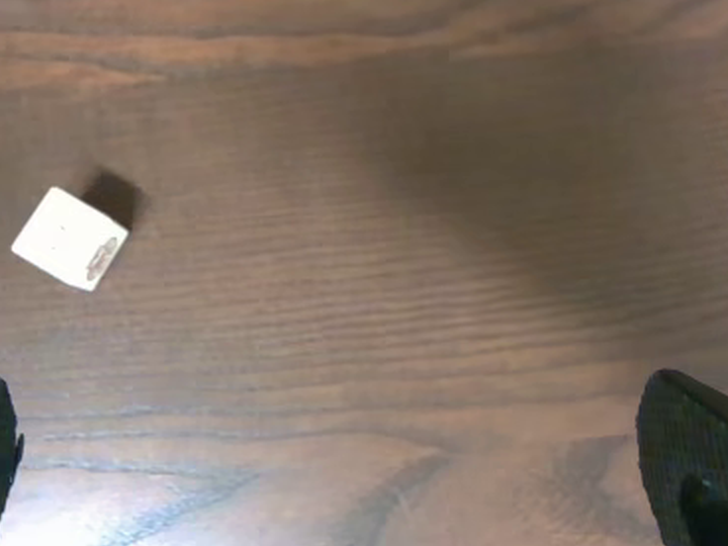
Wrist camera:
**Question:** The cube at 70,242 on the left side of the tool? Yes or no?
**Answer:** yes

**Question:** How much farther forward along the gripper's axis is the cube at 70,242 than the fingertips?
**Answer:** 15.3 cm or so.

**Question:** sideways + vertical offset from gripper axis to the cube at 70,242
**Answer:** It's 10.0 cm left and 5.5 cm down.

